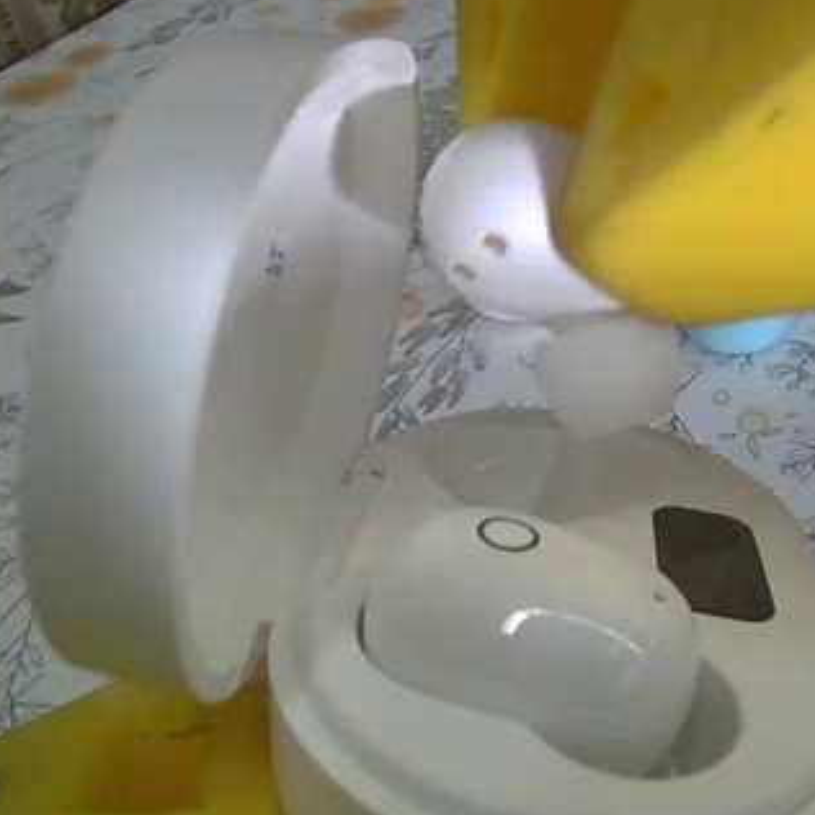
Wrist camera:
What is the length of the earbud seen at 509,617 at its widest or tallest, whichever is longer? Best guess, 0.020 m.
Can I get the width of the earbud seen at 509,617? 0.012 m or so.
I want to know how far the charging case seen at 148,442 is from the camera. The camera is 0.044 m from the charging case seen at 148,442.
